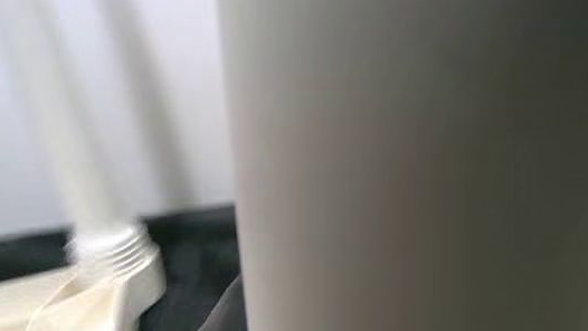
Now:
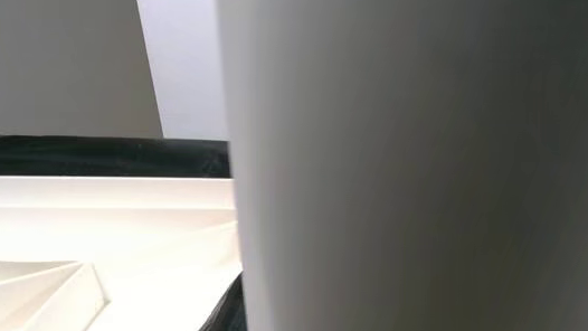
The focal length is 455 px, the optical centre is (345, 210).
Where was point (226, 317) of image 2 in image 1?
on the gripper
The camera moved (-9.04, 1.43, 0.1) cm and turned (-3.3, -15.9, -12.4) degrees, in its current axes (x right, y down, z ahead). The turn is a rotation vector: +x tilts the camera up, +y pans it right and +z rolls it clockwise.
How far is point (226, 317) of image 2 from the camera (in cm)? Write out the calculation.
In image 1: it moves with the camera, so can't triangulate
Depth: about 7.6 cm
